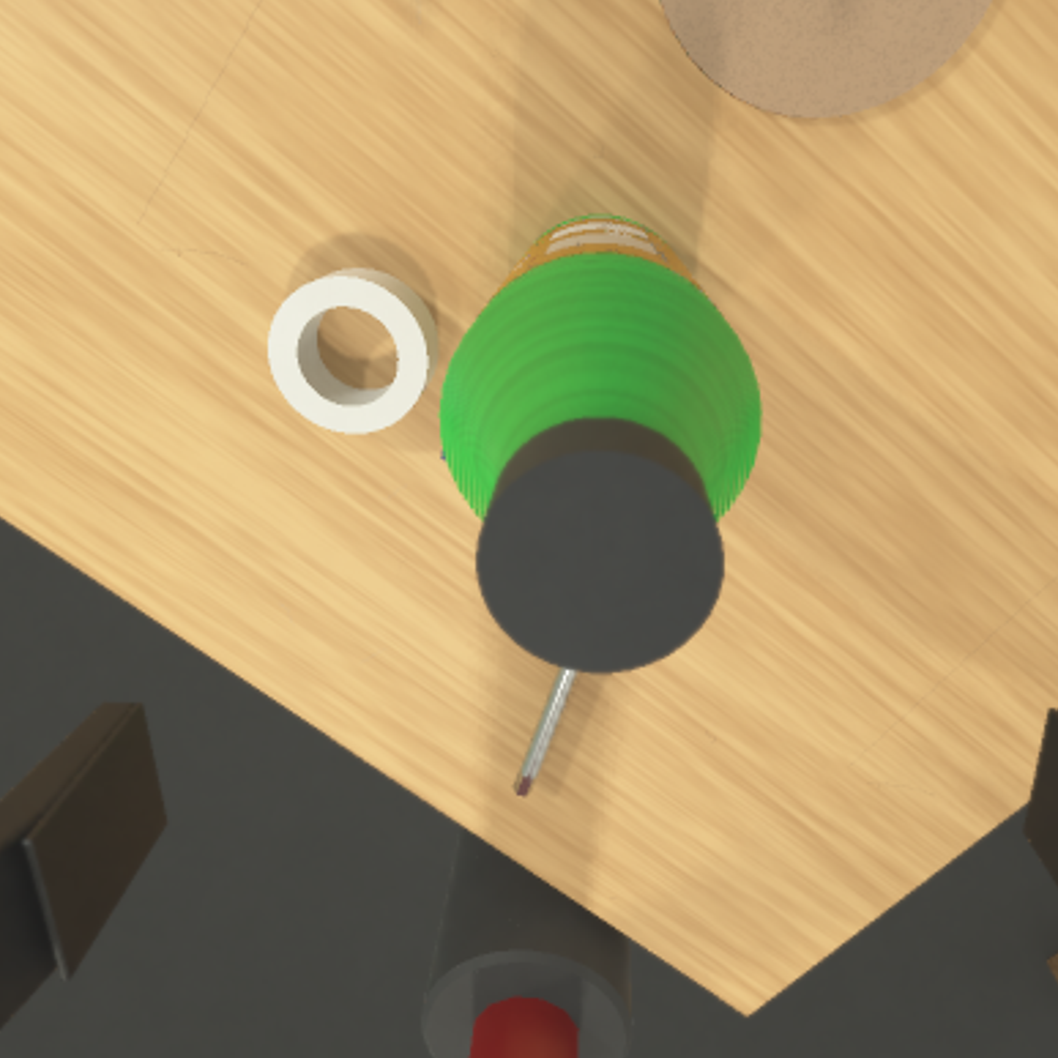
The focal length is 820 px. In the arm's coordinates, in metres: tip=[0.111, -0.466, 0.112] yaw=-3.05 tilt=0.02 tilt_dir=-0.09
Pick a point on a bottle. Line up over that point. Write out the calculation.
Bottle: at (600, 490)
Where the gripper would land: (591, 575)
Offset right in the picture: about 0.001 m
Offset up in the picture: about 0.032 m
Picture right, in the arm's axes = (cos(yaw), sin(yaw)) = (cos(-3.05), sin(-3.05)) = (-0.996, -0.091)
Picture up, in the arm's axes = (-sin(yaw), cos(yaw)) = (0.091, -0.996)
Move = offset right * picture right + offset up * picture up = 0.001 * (-0.996, -0.091) + 0.032 * (0.091, -0.996) = (0.002, -0.032) m
Target = tip + move = (0.111, -0.466) + (0.002, -0.032) = (0.113, -0.498) m
Distance to move = sqrt(0.002^2 + (-0.032)^2) = 0.032 m
Lined up to begin with (within 0.02 m)? 0.032 >= 0.02, so no
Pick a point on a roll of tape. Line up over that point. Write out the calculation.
Roll of tape: at (310, 370)
Where the gripper would land: (591, 575)
Offset right in the picture: about -0.092 m
Offset up in the picture: about 0.004 m
Picture right, in the arm's axes = (cos(yaw), sin(yaw)) = (cos(-3.05), sin(-3.05)) = (-0.996, -0.091)
Picture up, in the arm's axes = (-sin(yaw), cos(yaw)) = (0.091, -0.996)
Move = offset right * picture right + offset up * picture up = -0.092 * (-0.996, -0.091) + 0.004 * (0.091, -0.996) = (0.092, 0.004) m
Target = tip + move = (0.111, -0.466) + (0.092, 0.004) = (0.203, -0.462) m
Distance to move = sqrt(0.092^2 + 0.004^2) = 0.092 m
Lined up to begin with (within 0.02 m)? 0.092 >= 0.02, so no
